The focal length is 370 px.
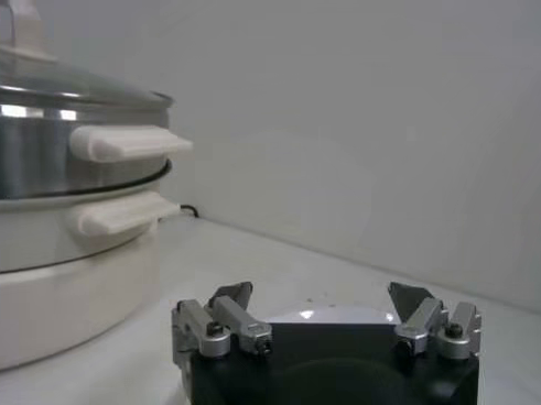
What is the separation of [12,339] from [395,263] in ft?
1.553

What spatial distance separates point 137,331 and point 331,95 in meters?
0.410

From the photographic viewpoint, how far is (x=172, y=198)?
0.708m

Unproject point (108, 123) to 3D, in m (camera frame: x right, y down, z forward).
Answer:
(-0.124, -0.061, 0.295)

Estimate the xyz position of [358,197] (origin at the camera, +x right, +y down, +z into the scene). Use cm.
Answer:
(13.8, -0.8, 56.1)

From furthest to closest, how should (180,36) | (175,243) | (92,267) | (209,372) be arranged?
(180,36) → (175,243) → (92,267) → (209,372)

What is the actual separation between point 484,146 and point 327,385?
465 millimetres

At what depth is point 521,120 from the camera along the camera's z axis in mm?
449

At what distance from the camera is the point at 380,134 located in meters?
0.529

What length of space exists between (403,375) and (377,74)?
47.3 centimetres

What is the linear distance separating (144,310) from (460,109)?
1.535 feet

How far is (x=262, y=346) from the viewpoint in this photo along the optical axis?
0.144 m

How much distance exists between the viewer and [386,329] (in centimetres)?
15.9

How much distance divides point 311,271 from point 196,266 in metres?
0.163

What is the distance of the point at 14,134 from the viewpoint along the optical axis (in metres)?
0.253

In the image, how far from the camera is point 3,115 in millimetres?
247

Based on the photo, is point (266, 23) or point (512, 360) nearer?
point (512, 360)

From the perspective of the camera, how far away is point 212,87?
24.96 inches

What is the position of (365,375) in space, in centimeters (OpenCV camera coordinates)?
(3.4, 6.3, 12.8)

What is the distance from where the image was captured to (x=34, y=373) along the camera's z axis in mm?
308

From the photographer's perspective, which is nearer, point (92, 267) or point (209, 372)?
point (209, 372)

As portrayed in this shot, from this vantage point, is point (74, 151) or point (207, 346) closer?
point (207, 346)

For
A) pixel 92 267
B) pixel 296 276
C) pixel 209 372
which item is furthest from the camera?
pixel 296 276
